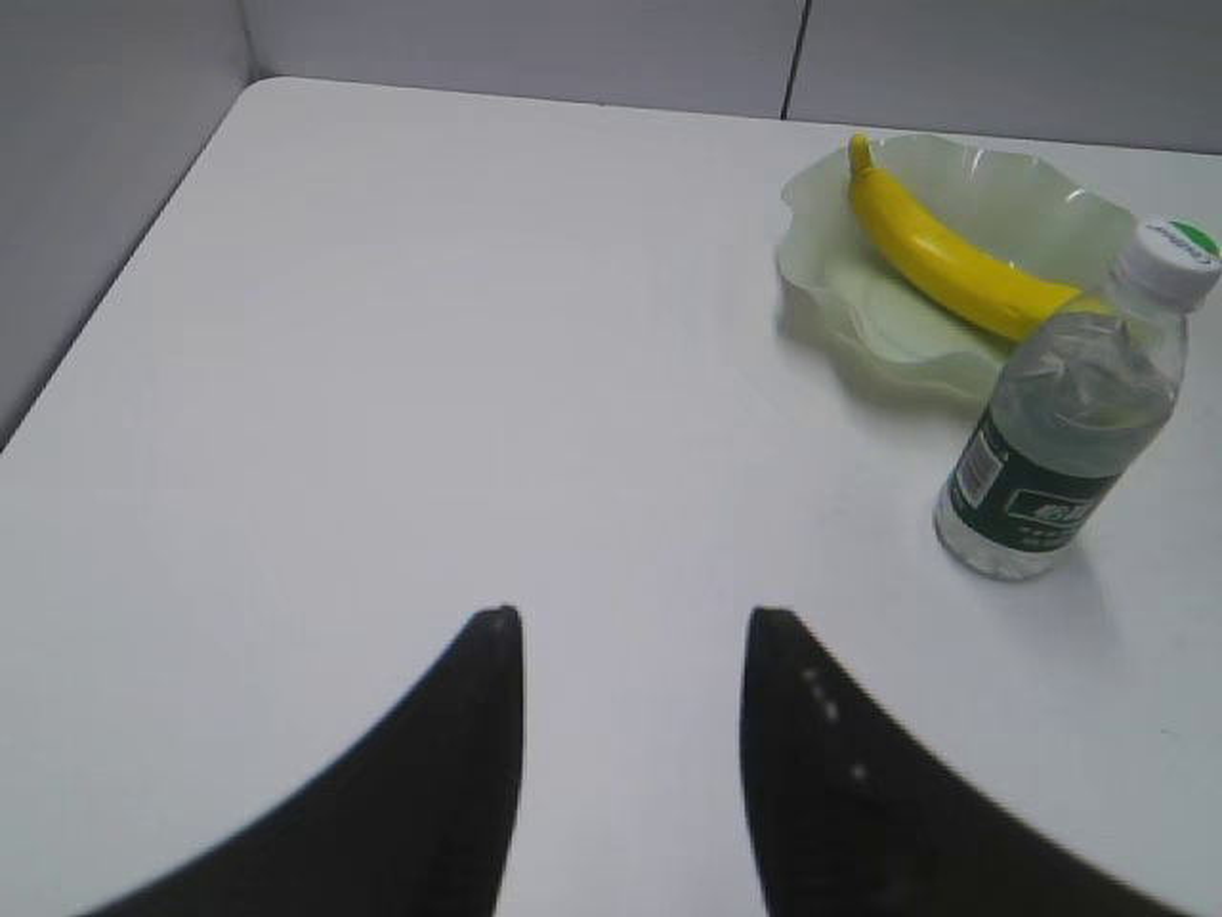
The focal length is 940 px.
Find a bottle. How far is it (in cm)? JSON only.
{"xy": [1083, 396], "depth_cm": 35.1}
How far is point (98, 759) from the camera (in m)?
0.345
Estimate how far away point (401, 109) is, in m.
0.674
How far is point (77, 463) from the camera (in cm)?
43.7
